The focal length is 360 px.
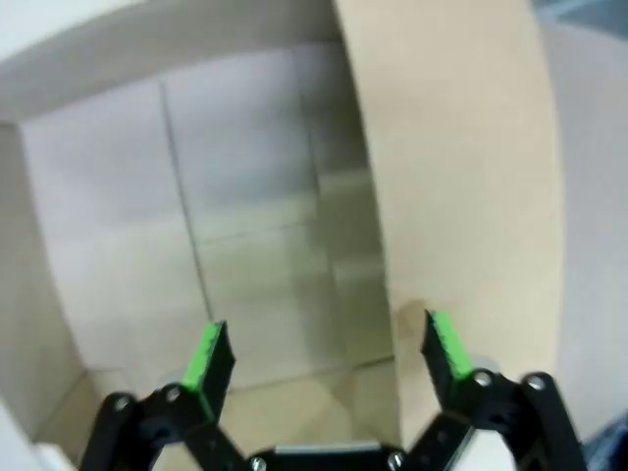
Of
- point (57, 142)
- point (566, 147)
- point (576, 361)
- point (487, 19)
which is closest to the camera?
point (487, 19)

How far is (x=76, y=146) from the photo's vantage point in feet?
0.71

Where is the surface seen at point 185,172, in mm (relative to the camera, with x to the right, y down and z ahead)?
(-89, -50, 234)

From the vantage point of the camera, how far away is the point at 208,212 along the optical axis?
0.794 feet

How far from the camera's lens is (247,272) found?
25.5 cm

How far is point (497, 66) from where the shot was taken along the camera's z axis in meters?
0.14

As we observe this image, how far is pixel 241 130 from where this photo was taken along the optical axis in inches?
9.21

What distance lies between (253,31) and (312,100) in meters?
0.07

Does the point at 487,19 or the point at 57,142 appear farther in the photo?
the point at 57,142

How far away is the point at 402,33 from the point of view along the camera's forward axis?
12.7 cm

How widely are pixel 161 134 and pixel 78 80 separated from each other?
72 millimetres

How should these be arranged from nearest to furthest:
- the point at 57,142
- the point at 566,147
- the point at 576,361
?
the point at 57,142
the point at 566,147
the point at 576,361

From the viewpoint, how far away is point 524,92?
148 mm

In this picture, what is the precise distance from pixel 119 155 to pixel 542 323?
29.9cm

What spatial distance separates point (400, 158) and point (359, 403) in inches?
7.17

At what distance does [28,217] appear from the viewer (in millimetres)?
207

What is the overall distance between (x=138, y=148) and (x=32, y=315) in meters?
0.14

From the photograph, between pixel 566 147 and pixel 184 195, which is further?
pixel 566 147

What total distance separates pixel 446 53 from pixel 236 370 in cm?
25.8

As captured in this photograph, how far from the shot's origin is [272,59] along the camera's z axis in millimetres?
226

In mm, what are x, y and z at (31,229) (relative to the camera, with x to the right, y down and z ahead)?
(-211, -12, 208)

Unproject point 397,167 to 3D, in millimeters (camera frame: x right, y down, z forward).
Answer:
(33, -31, 138)

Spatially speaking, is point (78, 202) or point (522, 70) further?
point (78, 202)
